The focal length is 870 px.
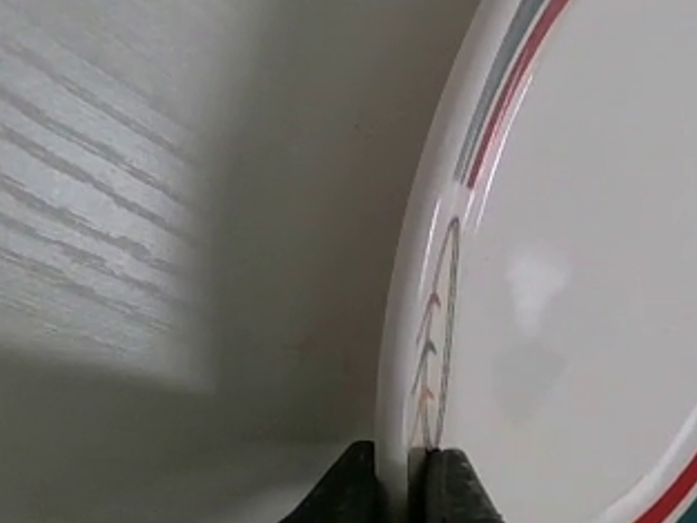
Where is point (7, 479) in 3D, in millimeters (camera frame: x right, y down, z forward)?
(-42, 27, 110)

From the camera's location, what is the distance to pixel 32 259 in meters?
0.107

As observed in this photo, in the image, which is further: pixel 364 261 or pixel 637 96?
pixel 637 96

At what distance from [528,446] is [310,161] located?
0.259 ft

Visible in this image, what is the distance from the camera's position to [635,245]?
0.597 feet

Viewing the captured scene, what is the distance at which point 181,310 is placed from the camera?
12.1 cm

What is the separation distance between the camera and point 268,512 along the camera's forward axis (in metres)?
0.140

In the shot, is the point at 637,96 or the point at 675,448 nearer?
the point at 637,96

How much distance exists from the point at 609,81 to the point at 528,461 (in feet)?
0.251

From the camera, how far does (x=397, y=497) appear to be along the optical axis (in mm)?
125

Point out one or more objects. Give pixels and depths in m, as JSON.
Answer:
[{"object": "green-rimmed plate", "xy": [653, 223], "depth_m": 0.184}]

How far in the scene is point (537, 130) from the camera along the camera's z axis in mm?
154

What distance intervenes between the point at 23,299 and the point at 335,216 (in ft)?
0.159

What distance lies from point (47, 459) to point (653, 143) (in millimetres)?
130

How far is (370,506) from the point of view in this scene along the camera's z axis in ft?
0.364

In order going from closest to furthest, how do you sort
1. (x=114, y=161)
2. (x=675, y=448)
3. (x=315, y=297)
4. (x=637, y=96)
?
(x=114, y=161)
(x=315, y=297)
(x=637, y=96)
(x=675, y=448)

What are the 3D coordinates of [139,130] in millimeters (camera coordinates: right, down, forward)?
(-25, -16, 112)

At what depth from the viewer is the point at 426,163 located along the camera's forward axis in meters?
0.130
